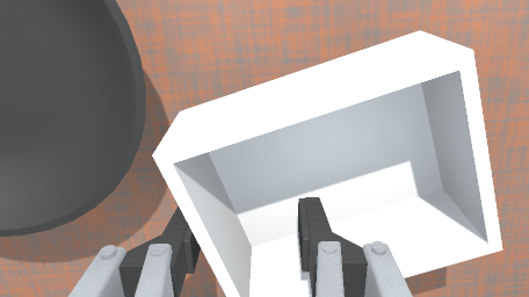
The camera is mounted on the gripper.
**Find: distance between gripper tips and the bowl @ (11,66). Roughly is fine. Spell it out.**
ten centimetres

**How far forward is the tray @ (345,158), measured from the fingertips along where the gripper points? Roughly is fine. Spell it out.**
one centimetre

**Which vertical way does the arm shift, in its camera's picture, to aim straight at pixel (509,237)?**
down

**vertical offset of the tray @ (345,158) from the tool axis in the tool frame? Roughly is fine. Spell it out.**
up by two centimetres

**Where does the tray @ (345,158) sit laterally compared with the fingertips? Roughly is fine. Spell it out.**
right by four centimetres

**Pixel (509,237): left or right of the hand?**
right

